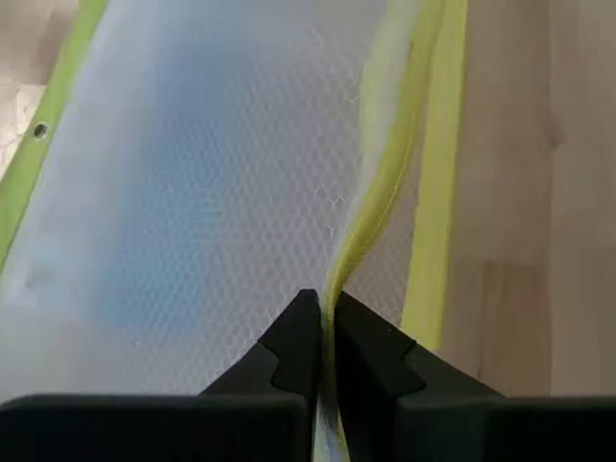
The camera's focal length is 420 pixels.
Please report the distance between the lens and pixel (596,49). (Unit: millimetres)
220 mm
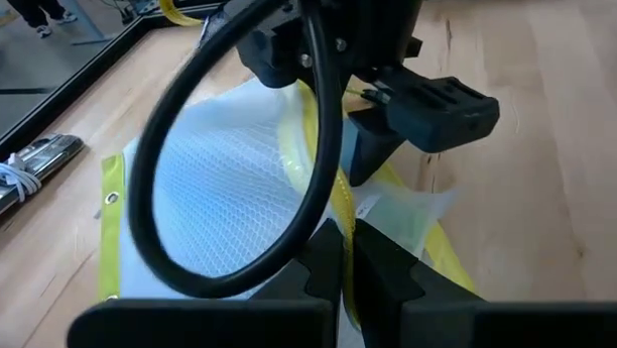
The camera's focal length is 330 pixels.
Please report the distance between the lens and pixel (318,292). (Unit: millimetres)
60 mm
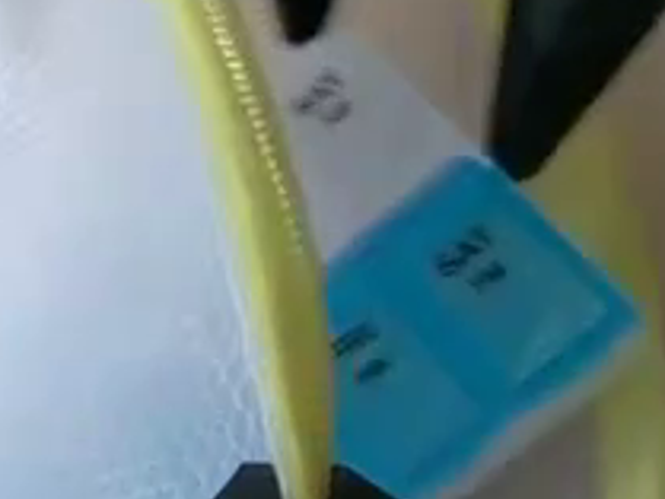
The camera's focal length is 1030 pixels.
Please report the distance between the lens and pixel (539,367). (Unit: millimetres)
189 mm
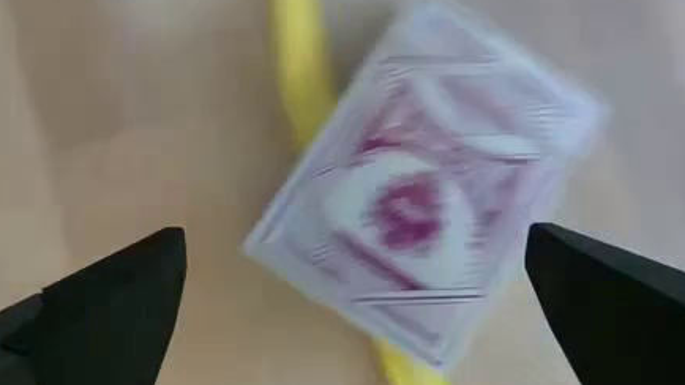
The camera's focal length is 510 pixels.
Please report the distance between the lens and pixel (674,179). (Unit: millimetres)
174 mm
